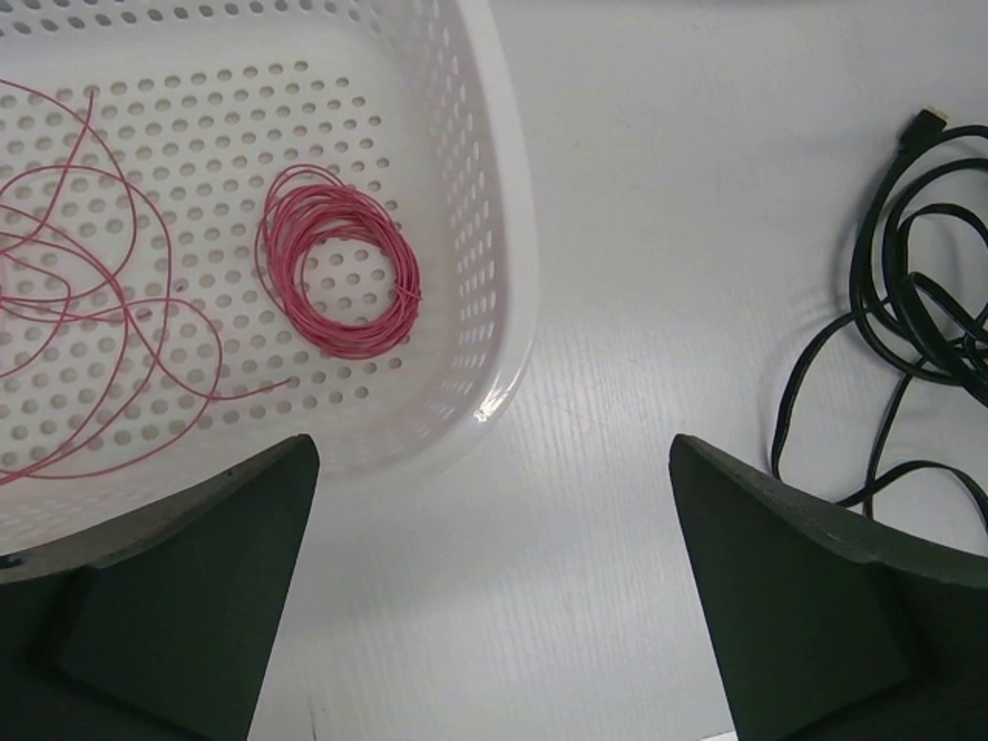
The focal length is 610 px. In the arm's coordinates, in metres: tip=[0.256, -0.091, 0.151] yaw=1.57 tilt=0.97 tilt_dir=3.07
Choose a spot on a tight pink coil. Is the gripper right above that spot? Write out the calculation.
Tight pink coil: pixel (311, 207)
Where the gripper would land: (477, 444)
Gap right in the image ~ -0.072 m
Gap up in the image ~ 0.107 m
Image right, in the arm's axes = (cos(yaw), sin(yaw)) = (cos(1.57), sin(1.57)) = (0.001, 1.000)
Image up, in the arm's axes = (-sin(yaw), cos(yaw)) = (-1.000, 0.001)
Move = gap right * image right + gap up * image up = -0.072 * (0.001, 1.000) + 0.107 * (-1.000, 0.001) = (-0.107, -0.072) m
New position = tip + move = (0.256, -0.091) + (-0.107, -0.072) = (0.149, -0.163) m
Distance to move = sqrt((-0.107)**2 + (-0.072)**2) = 0.129 m
Lined up (within 0.02 m)? 0.129 >= 0.02, so no
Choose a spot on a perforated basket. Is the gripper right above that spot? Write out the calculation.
Perforated basket: pixel (389, 91)
Where the gripper would land: (477, 444)
Gap right in the image ~ -0.038 m
Gap up in the image ~ 0.168 m
Image right, in the arm's axes = (cos(yaw), sin(yaw)) = (cos(1.57), sin(1.57)) = (0.001, 1.000)
Image up, in the arm's axes = (-sin(yaw), cos(yaw)) = (-1.000, 0.001)
Move = gap right * image right + gap up * image up = -0.038 * (0.001, 1.000) + 0.168 * (-1.000, 0.001) = (-0.168, -0.038) m
New position = tip + move = (0.256, -0.091) + (-0.168, -0.038) = (0.088, -0.129) m
Distance to move = sqrt((-0.168)**2 + (-0.038)**2) = 0.172 m
Lined up (within 0.02 m)? 0.172 >= 0.02, so no
